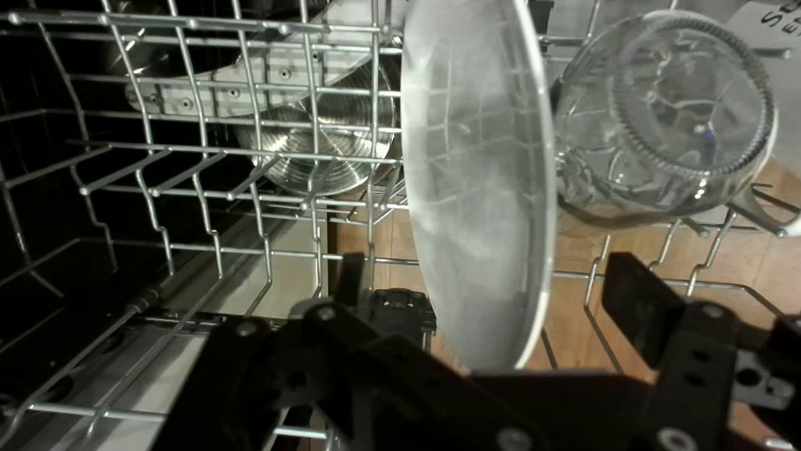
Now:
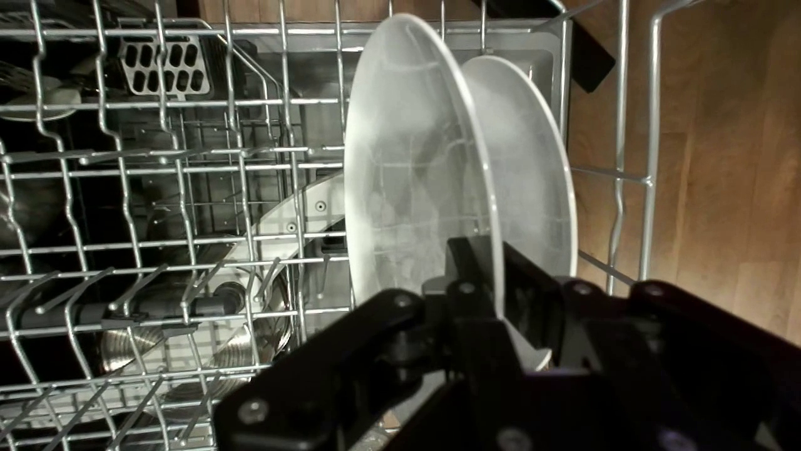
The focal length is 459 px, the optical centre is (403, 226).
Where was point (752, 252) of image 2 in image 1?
out of view
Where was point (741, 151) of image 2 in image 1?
out of view
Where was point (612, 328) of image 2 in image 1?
on the gripper
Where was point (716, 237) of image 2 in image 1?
out of view
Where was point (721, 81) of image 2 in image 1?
out of view
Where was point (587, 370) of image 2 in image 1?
on the gripper
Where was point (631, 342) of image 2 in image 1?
on the gripper
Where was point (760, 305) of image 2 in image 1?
out of view
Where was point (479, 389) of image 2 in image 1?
on the gripper
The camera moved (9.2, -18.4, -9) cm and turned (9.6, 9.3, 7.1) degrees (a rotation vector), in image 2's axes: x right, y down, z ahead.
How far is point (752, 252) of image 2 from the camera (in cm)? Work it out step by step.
Same point in image 1: out of view, so can't triangulate
Estimated depth ≈ 110.7 cm
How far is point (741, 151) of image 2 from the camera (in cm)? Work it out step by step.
Same point in image 1: out of view, so can't triangulate
Estimated depth ≈ 104.7 cm
